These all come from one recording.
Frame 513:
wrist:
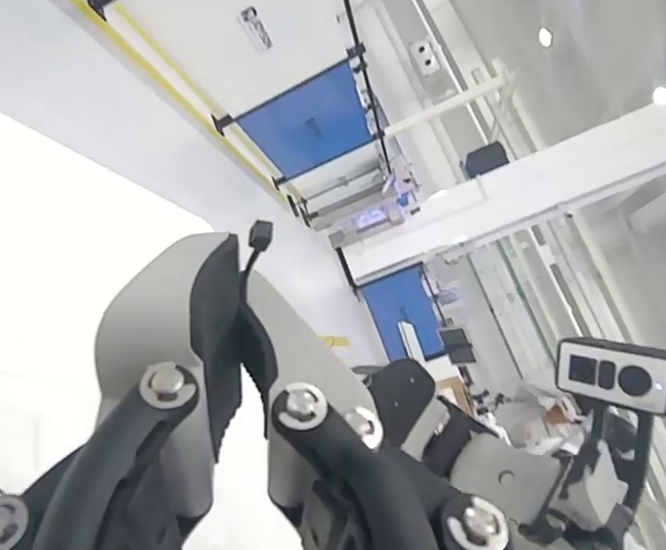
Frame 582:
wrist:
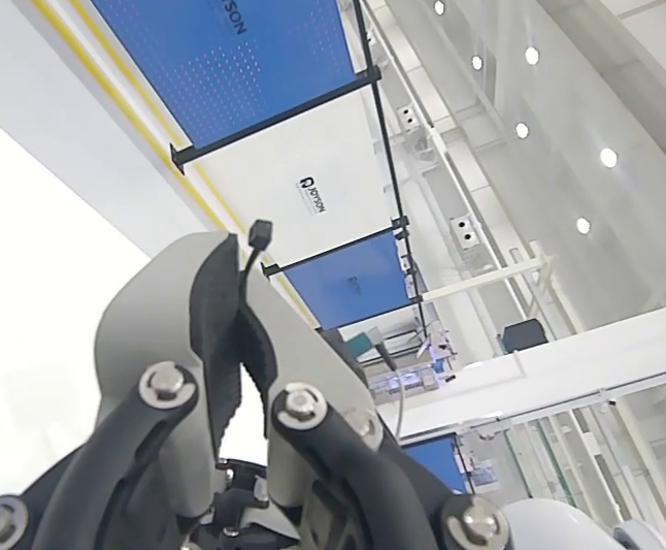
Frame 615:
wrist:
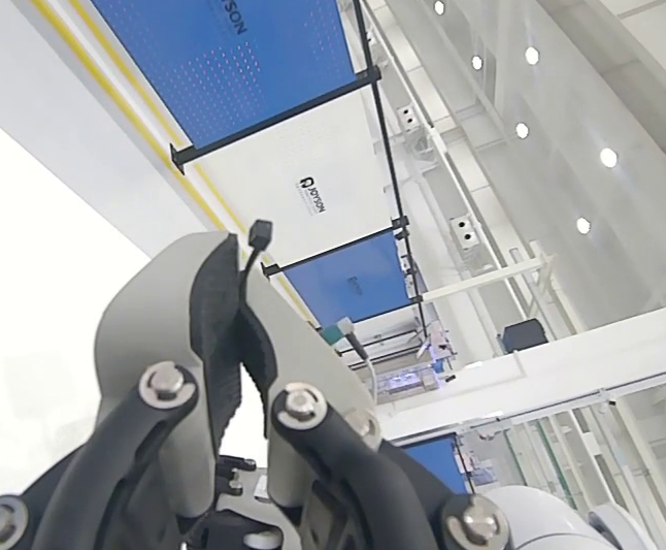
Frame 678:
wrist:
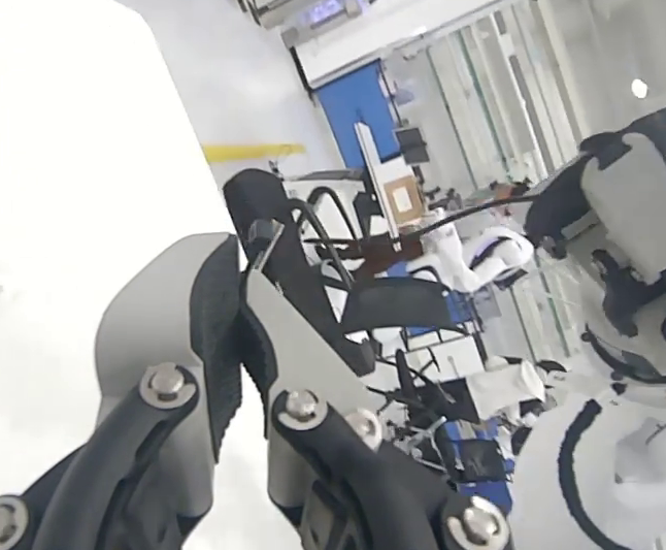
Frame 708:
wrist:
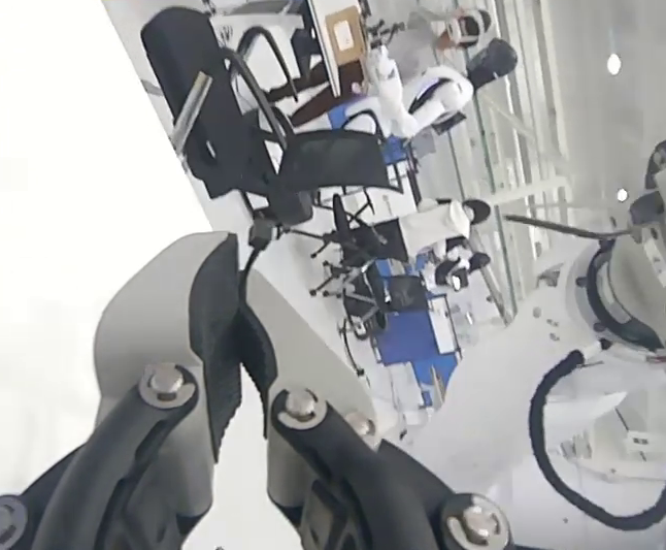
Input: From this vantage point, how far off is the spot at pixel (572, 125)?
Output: approx. 6.23 m
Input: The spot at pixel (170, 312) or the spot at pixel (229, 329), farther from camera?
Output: the spot at pixel (229, 329)
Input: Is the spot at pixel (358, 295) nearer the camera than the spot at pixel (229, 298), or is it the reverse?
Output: the spot at pixel (229, 298)
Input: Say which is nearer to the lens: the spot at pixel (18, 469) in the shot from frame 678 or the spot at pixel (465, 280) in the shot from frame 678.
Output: the spot at pixel (18, 469) in the shot from frame 678
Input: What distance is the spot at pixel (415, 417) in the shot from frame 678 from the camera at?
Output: approx. 4.26 m
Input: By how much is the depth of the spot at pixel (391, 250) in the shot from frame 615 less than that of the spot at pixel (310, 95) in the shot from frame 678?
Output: 1.91 m
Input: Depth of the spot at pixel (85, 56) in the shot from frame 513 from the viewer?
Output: approx. 1.90 m
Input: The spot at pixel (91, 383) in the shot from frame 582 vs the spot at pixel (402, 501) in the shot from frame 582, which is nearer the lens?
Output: the spot at pixel (402, 501) in the shot from frame 582
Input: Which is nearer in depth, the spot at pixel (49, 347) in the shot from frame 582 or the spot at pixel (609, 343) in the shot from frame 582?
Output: the spot at pixel (49, 347) in the shot from frame 582
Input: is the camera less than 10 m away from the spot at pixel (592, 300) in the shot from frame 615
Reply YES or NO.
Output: YES
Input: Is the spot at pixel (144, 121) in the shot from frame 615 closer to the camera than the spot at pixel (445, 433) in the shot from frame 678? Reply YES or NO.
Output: YES
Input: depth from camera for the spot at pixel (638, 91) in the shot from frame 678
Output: approx. 5.55 m
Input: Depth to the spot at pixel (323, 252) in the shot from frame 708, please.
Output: approx. 4.71 m
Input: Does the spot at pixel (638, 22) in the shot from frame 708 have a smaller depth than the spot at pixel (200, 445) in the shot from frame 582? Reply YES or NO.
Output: NO
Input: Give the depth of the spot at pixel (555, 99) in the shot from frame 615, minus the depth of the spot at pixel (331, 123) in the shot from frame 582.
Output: 2.91 m
